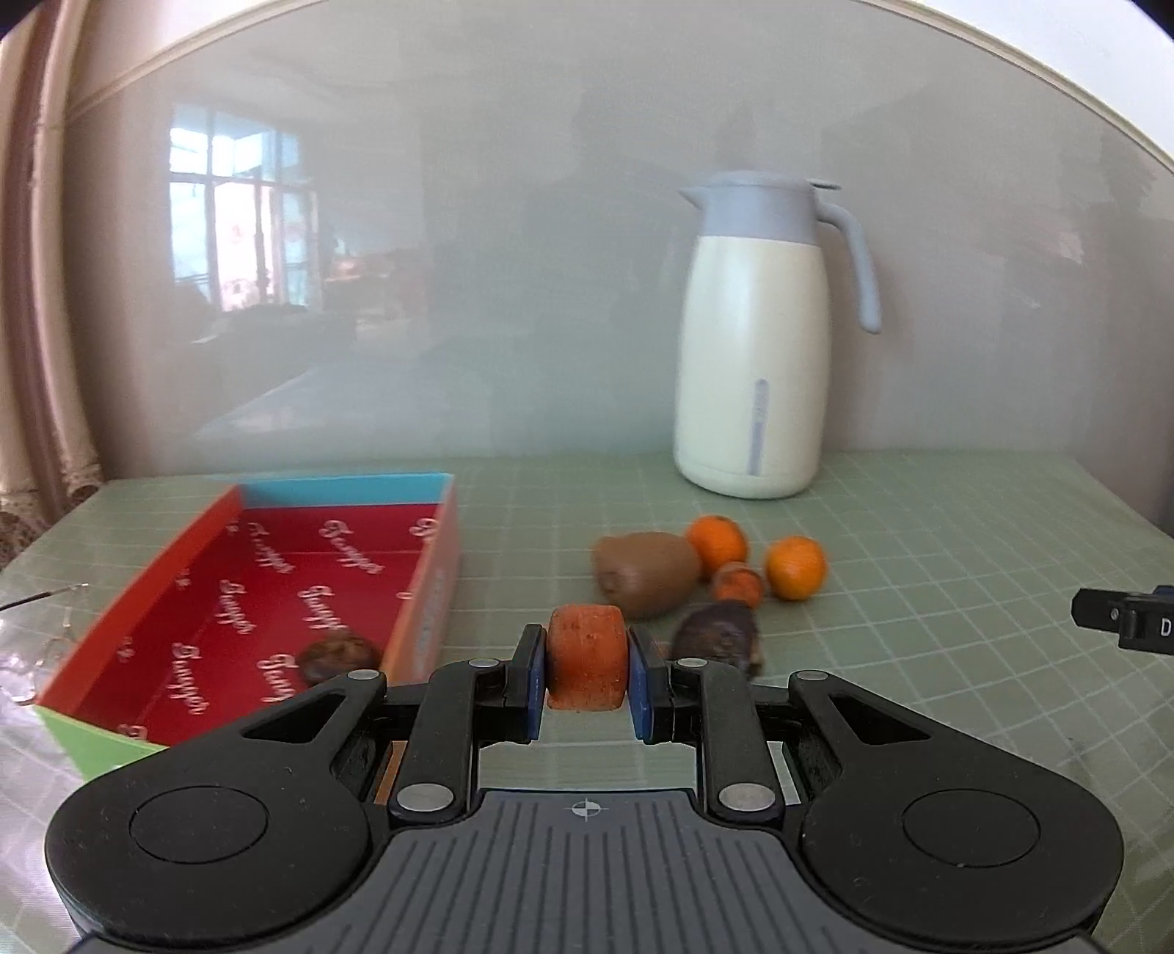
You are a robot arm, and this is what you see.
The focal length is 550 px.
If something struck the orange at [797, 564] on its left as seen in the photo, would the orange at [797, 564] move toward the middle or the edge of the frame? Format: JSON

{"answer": "the edge"}

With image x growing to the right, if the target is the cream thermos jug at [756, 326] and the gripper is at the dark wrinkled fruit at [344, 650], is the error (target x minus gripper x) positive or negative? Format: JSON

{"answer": "positive"}

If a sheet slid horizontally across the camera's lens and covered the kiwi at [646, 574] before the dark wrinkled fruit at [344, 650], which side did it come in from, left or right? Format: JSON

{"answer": "right"}

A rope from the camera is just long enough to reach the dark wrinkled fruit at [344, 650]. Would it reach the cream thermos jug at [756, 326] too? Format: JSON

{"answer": "no"}

